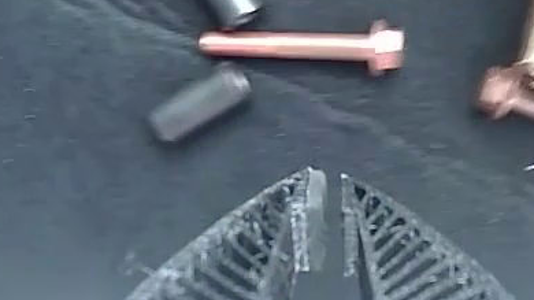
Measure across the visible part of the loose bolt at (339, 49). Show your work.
True size ~ 7.1 cm
Edges: (224, 56), (403, 46)
Size in the image = sqrt((403 - 224)**2 + (56 - 46)**2) = 179 px
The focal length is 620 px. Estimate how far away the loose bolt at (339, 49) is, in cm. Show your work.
Distance = focal length * true size / size in the image = 620 * 7.1 / 179 = 24.6 cm
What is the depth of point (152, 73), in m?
0.251
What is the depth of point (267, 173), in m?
0.252
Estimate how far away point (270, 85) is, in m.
0.248
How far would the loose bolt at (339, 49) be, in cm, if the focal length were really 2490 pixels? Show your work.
Distance = focal length * true size / size in the image = 2490 * 7.1 / 179 = 98.8 cm
